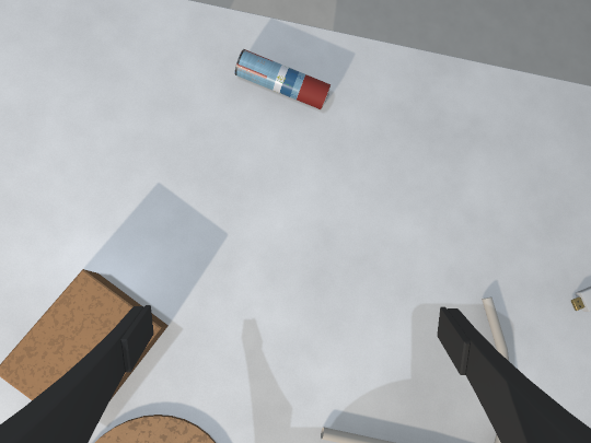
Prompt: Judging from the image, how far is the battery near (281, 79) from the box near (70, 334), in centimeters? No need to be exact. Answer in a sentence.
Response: Taking depth into account, the battery near (281, 79) and the box near (70, 334) are 20 centimeters apart.

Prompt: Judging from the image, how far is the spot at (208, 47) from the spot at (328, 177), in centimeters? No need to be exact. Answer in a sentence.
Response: Taking depth into account, the spot at (208, 47) and the spot at (328, 177) are 13 centimeters apart.

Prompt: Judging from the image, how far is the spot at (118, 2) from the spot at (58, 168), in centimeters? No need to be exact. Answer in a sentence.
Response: Taking depth into account, the spot at (118, 2) and the spot at (58, 168) are 13 centimeters apart.

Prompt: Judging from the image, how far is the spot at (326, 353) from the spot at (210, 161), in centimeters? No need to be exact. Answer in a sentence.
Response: Taking depth into account, the spot at (326, 353) and the spot at (210, 161) are 15 centimeters apart.

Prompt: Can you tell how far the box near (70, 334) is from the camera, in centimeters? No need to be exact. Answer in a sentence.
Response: The box near (70, 334) is at a depth of 22 centimeters.

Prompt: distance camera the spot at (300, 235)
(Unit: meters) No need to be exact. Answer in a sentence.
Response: Along the camera's viewing axis, the spot at (300, 235) is 0.29 meters out.

